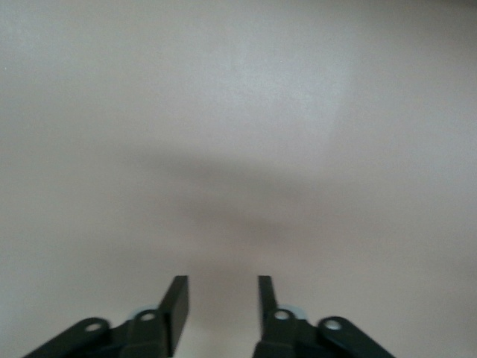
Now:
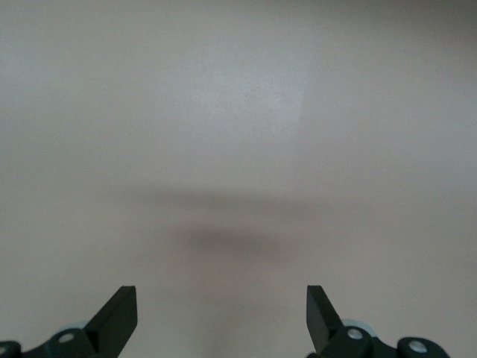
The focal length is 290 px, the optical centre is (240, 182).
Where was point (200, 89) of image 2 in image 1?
[228, 89]
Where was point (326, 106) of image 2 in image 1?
[363, 119]
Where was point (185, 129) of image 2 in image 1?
[207, 131]
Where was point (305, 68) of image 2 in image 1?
[344, 75]
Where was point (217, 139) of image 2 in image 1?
[240, 145]
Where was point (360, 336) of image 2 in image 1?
on the gripper
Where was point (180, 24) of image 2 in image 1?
[212, 14]
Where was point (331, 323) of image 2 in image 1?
on the gripper
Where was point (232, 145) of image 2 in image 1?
[256, 152]
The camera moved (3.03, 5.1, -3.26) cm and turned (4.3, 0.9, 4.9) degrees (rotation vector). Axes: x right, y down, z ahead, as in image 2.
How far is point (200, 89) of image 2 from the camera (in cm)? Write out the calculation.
Match in image 1: (228, 89)
Lens distortion: small
With the camera's turn undone = (228, 89) rotated by (-4.3, -0.9, -4.9) degrees = (217, 114)
Shift in y = 114 − 89 = 25 px
Pixels from centre = 114 − 182 = -68 px
Depth = (focal length × move down − pixels from centre × move ahead) ÷ shift = (290 × 5.1 − (-68) × (-3.26)) ÷ 25 = (1479 − 221.68) ÷ 25 = 1257.32 ÷ 25 = 50.3 cm
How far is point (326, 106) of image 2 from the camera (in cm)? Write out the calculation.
Match in image 1: (363, 119)
Lens distortion: small
With the camera's turn undone = (363, 119) rotated by (-4.3, -0.9, -4.9) degrees = (351, 132)
Shift in y = 132 − 106 = 26 px
Pixels from centre = 132 − 182 = -50 px
Depth = (focal length × move down − pixels from centre × move ahead) ÷ shift = (290 × 5.1 − (-50) × (-3.26)) ÷ 26 = (1479 − 163) ÷ 26 = 1316 ÷ 26 = 50.6 cm
